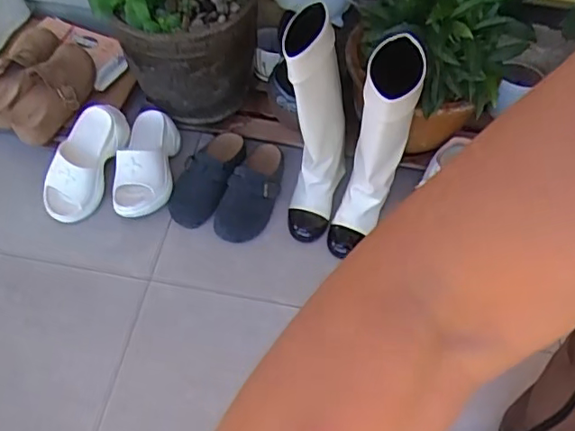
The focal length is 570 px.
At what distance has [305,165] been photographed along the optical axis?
1.154 metres

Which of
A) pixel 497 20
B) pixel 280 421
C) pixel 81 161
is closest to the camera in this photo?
pixel 280 421

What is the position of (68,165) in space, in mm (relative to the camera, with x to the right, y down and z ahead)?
(-420, -95, 1116)

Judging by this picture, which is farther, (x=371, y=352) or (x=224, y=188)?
(x=224, y=188)

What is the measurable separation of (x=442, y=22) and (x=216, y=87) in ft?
1.470

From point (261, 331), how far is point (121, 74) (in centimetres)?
64.8

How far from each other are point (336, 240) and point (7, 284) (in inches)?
24.77

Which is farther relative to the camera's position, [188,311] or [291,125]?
[291,125]

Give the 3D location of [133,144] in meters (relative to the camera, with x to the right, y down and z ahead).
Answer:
(-0.329, -0.151, 1.246)

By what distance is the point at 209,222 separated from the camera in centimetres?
116.5

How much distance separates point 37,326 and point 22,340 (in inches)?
1.30

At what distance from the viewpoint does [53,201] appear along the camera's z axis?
114.8 cm

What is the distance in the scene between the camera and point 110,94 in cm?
129.8

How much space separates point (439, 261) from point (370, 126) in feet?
2.634

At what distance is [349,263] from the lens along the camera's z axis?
21.9cm

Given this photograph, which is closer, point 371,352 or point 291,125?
point 371,352

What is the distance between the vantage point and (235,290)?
1.124 m

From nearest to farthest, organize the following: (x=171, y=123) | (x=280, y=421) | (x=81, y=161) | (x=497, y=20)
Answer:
1. (x=280, y=421)
2. (x=497, y=20)
3. (x=81, y=161)
4. (x=171, y=123)

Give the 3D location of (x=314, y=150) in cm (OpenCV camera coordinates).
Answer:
(5.1, -12.4, 109.3)

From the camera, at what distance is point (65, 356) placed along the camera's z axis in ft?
3.342

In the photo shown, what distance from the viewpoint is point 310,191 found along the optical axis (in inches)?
45.45

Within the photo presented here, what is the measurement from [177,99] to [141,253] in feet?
1.061

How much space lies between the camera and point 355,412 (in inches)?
7.45
